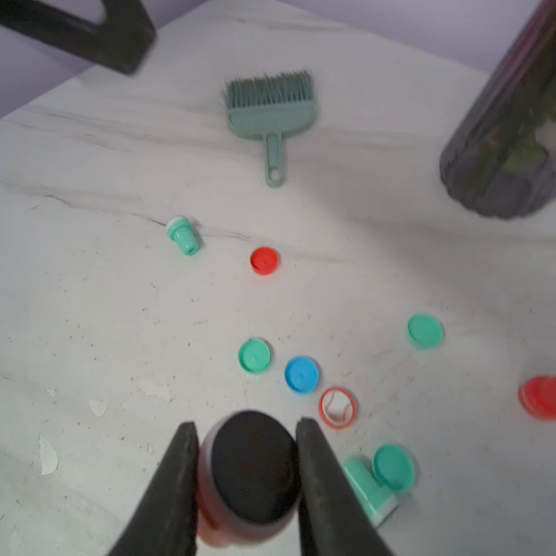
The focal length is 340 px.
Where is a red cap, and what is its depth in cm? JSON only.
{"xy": [550, 397], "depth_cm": 22.4}
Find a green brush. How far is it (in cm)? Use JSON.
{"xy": [271, 108], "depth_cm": 44.8}
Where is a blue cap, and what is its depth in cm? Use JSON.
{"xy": [301, 374], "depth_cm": 27.2}
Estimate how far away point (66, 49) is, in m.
0.103
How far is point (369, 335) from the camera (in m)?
0.285
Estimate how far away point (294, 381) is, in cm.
27.0
